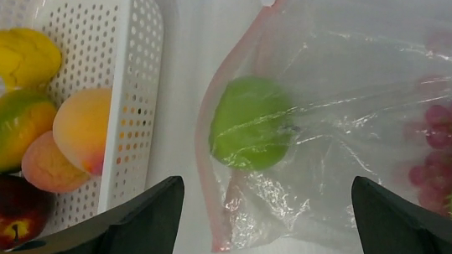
[request] To make the green apple at column 251, row 134's bounding box enclose the dark red apple at column 25, row 207 as well, do you extend it on the right or left side?
[reply] left
[request] Which way would a fan aimed from the green apple at column 251, row 134 at the glossy yellow-green mango at column 27, row 113 push the air, left or right as seen by the camera?
[reply] left
[request] Turn the image upside down: which of the glossy yellow-green mango at column 27, row 113 or the dark red apple at column 25, row 207 would now appear lower?
[reply] the glossy yellow-green mango
